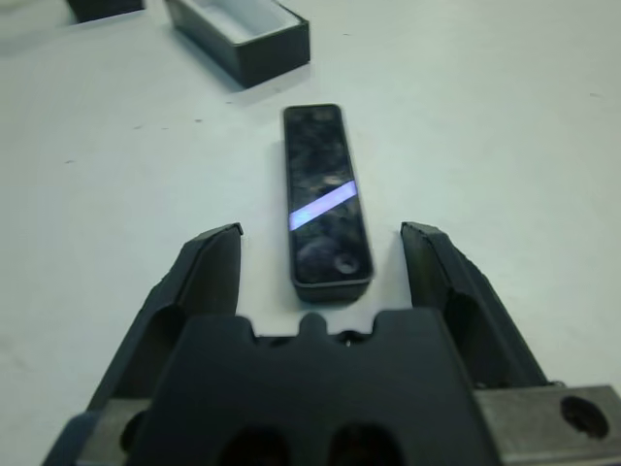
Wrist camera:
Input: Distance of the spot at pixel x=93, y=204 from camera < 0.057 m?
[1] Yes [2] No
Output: 2
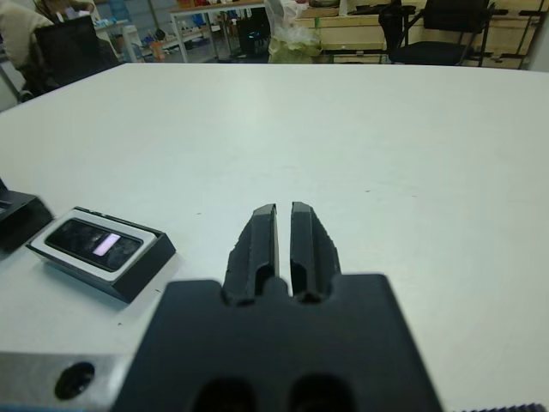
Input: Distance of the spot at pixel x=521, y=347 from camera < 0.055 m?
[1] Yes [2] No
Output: 2
